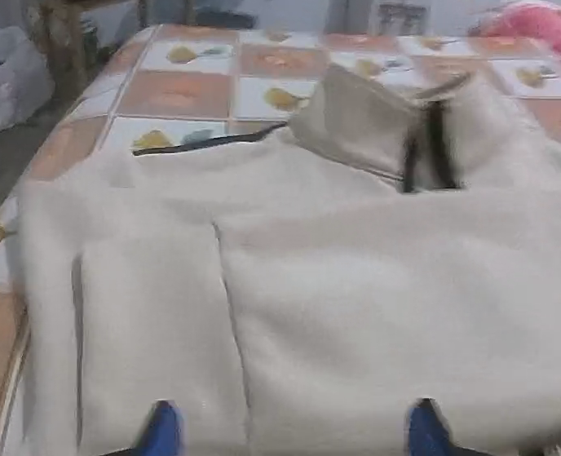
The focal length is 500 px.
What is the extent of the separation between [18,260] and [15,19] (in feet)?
6.02

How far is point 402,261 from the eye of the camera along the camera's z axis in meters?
0.26

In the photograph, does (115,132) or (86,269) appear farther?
(115,132)

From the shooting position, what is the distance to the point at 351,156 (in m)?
0.33

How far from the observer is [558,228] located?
11.66 inches

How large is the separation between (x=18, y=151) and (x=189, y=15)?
630 mm

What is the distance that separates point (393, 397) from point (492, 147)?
0.23m

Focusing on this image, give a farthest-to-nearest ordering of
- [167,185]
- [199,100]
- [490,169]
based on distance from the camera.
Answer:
[199,100] → [490,169] → [167,185]

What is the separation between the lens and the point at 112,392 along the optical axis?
0.18 meters

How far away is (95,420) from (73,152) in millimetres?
234

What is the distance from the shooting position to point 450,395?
194 millimetres

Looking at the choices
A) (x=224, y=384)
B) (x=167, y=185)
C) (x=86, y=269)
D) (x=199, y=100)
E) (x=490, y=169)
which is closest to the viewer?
(x=224, y=384)

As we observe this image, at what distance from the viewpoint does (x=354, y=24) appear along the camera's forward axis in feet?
6.24

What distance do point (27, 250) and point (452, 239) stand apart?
234 mm

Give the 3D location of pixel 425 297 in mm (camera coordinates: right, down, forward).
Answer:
(73, 34, 243)

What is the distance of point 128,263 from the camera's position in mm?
234

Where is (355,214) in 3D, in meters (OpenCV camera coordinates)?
(0.042, -0.008, 0.279)

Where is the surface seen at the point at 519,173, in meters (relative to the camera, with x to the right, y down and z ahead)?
(0.176, -0.044, 0.342)

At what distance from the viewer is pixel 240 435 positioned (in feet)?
0.58

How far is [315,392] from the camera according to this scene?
194mm

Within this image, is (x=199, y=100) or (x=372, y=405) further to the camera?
(x=199, y=100)

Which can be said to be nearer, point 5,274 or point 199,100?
point 5,274

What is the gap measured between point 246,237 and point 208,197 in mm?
54
